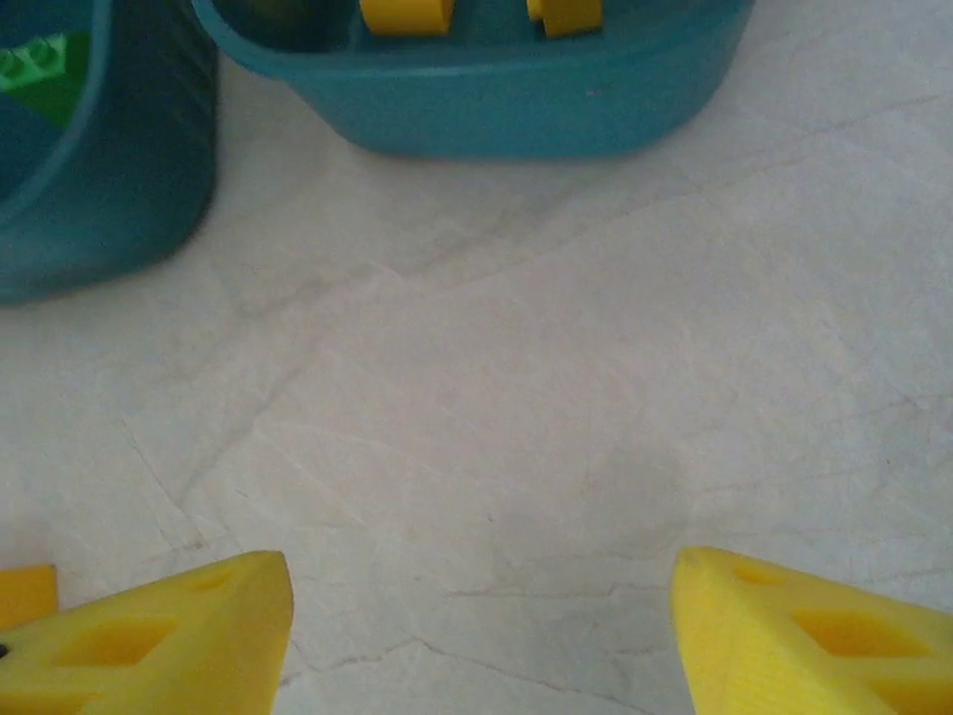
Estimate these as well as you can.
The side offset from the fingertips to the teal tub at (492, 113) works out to 0.4cm right.
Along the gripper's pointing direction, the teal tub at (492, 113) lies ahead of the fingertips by 10.1cm.
